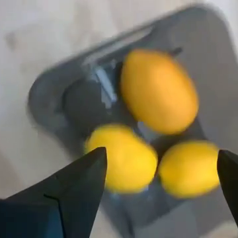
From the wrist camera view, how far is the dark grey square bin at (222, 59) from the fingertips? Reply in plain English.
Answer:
Around 15.9 cm, I'd say.
